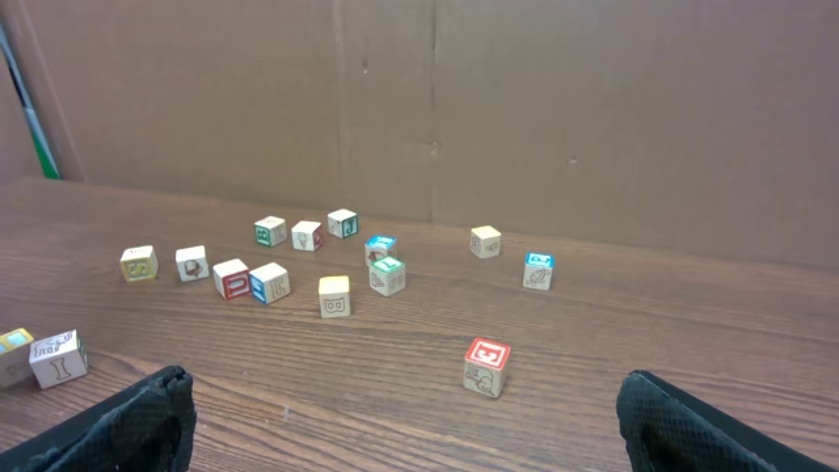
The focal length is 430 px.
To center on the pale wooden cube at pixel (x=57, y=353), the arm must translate left.
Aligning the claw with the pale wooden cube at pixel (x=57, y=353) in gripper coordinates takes 0.290 metres left and 0.157 metres down.
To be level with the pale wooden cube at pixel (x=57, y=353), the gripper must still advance 0.194 metres.
